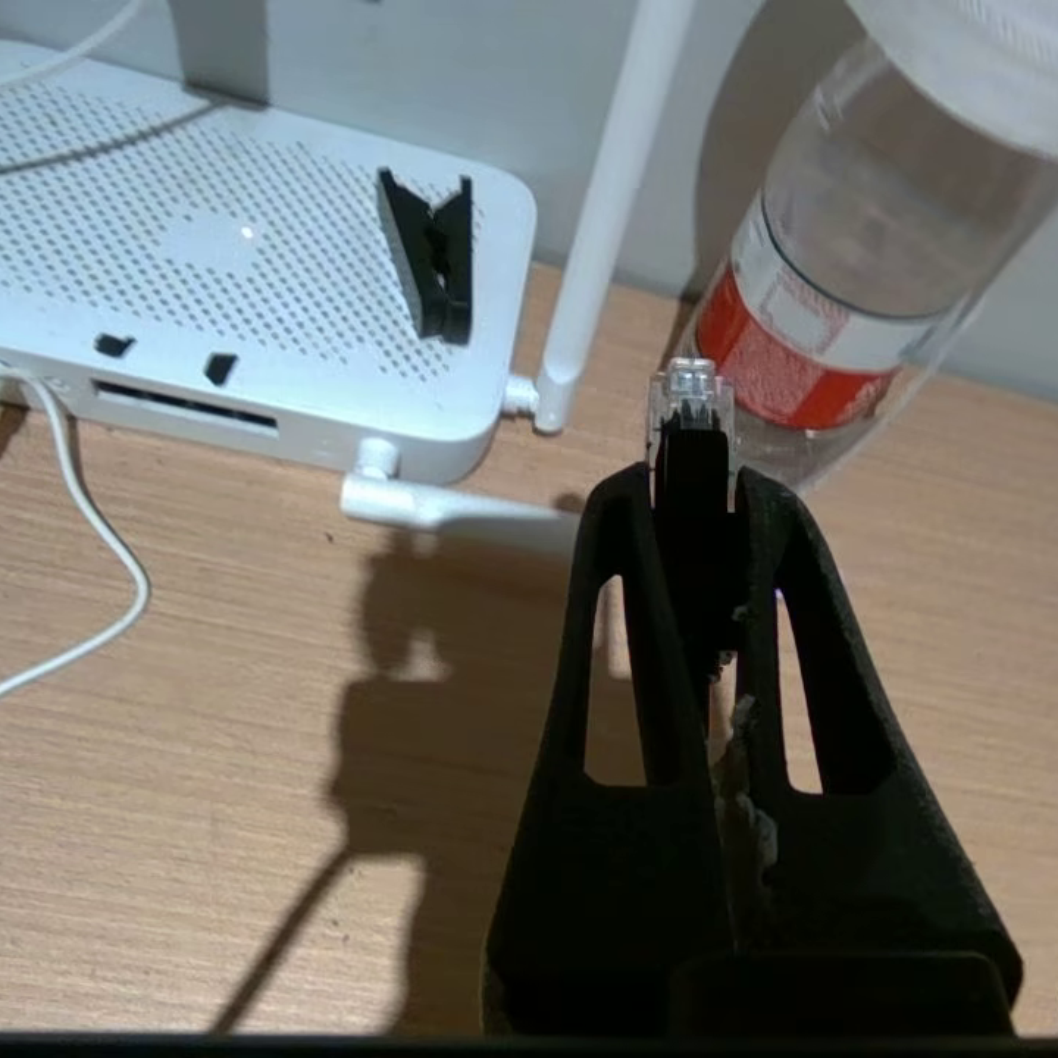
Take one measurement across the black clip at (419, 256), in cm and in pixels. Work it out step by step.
Real size: about 2.6 cm
Edges: (391, 256), (472, 256)
Apparent size = 472 - 391 = 81 px
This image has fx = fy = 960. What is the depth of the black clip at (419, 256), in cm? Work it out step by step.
Depth = focal length * real size / apparent size = 960 * 2.6 / 81 = 30.8 cm
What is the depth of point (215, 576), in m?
0.299
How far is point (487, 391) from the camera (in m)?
0.308
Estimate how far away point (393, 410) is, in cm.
29.8
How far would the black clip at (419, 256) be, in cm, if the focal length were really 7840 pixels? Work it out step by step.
Depth = focal length * real size / apparent size = 7840 * 2.6 / 81 = 251.7 cm
